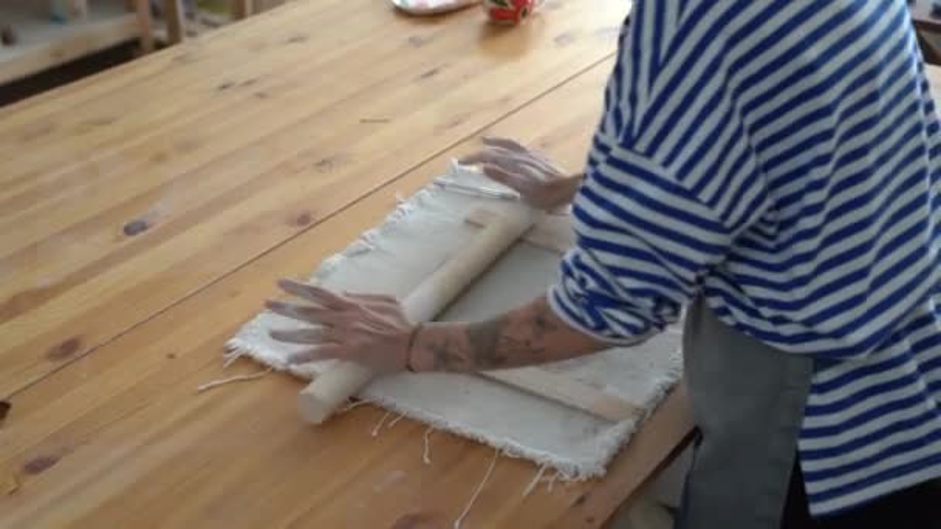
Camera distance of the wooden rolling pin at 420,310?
194 cm
